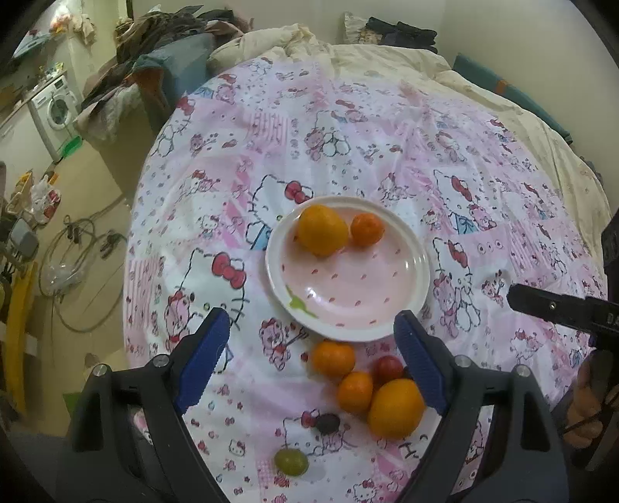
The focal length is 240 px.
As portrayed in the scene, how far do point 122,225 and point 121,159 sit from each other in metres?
0.41

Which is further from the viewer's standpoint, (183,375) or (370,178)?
(370,178)

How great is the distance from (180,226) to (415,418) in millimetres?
347

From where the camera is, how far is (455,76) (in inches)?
31.37

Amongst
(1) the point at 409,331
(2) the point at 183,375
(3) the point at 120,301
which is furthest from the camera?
(3) the point at 120,301

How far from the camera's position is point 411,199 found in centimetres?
36.5

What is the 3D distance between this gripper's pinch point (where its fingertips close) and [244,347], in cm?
12.8

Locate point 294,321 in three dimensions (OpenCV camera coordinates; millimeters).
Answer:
(-17, 77, 242)

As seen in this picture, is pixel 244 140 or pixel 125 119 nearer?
pixel 244 140

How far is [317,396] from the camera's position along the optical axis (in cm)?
20.4

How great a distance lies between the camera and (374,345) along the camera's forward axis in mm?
242

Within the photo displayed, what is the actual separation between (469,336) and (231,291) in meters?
0.30

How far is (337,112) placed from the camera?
1.602 feet

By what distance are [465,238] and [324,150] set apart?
0.28 meters

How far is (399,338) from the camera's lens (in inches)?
4.06

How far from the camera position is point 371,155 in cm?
42.1

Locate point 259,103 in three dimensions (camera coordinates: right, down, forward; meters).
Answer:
(-0.113, -0.319, 0.445)

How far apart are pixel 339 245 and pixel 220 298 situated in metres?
0.15

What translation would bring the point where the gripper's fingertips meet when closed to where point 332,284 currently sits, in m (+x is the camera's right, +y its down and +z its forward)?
(0.026, 0.009, 0.151)

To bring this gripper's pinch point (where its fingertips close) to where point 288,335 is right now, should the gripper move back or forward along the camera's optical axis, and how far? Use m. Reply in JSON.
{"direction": "forward", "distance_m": 0.102}

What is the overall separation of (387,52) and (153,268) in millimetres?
1369

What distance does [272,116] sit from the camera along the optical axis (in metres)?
0.43

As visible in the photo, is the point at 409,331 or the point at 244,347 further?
the point at 244,347

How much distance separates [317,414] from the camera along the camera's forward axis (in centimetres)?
19.4

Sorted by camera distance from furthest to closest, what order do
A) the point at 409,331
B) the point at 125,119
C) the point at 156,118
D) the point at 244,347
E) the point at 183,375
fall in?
the point at 125,119 → the point at 156,118 → the point at 244,347 → the point at 409,331 → the point at 183,375

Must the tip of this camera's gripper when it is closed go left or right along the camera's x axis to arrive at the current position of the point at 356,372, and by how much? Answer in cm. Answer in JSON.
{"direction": "right", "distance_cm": 4.3}

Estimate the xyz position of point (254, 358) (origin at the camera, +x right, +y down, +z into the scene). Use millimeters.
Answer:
(-56, 110, 215)
